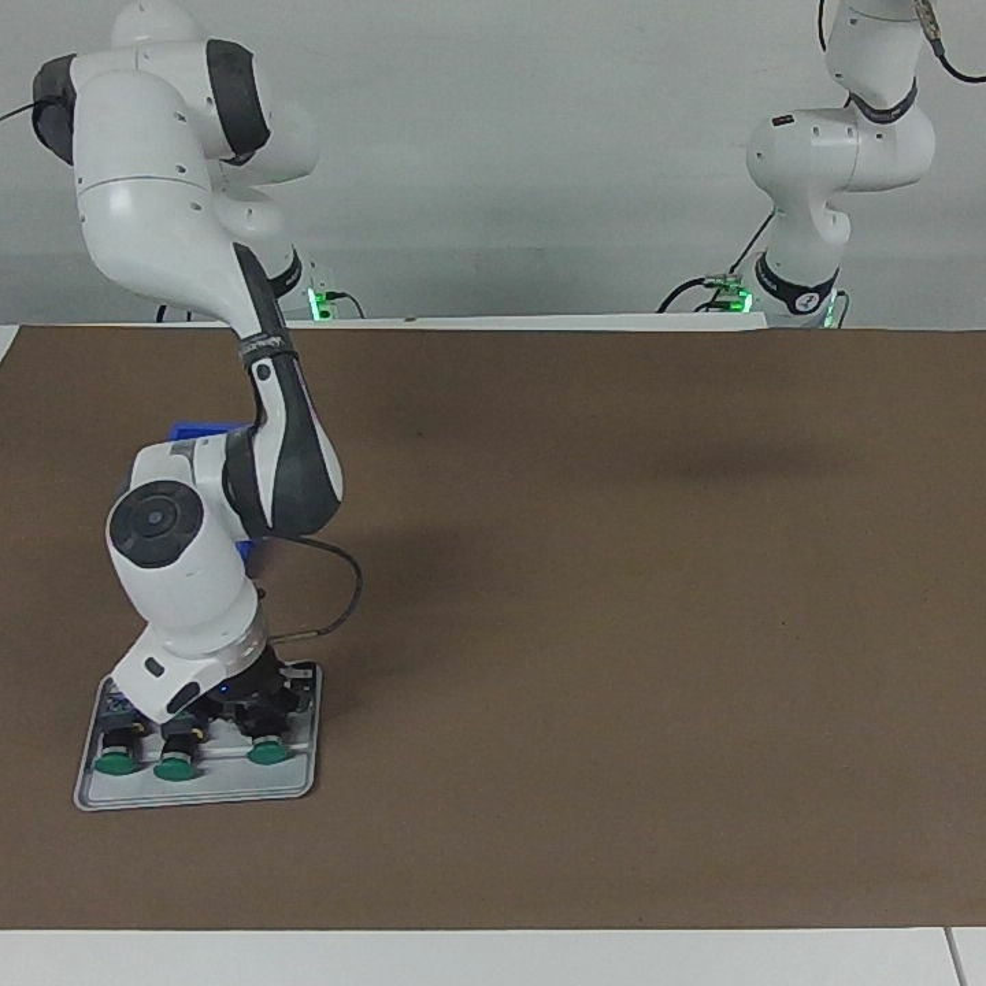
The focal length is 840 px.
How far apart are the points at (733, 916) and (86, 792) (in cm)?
64.5
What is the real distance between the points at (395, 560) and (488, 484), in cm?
15.9
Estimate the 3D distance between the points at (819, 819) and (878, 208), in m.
1.459
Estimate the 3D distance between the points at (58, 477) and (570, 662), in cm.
69.0
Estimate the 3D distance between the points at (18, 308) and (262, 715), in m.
1.554
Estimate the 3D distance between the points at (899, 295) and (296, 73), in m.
1.447
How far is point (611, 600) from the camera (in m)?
0.987
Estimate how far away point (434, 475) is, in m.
1.088
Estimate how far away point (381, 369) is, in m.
1.200
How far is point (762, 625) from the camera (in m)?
0.971
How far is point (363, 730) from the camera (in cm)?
89.1
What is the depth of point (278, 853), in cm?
81.9
